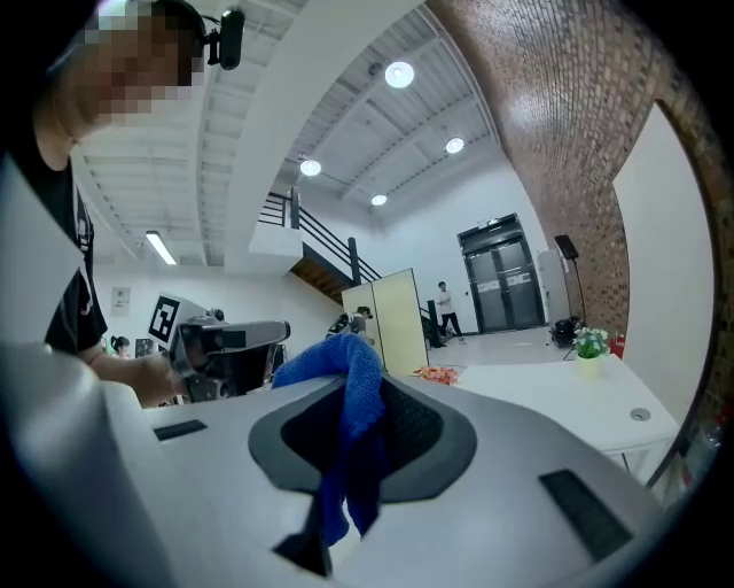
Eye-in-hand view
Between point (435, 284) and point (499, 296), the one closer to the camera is point (499, 296).
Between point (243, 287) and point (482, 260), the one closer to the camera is point (243, 287).
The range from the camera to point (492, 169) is 4.06 meters.
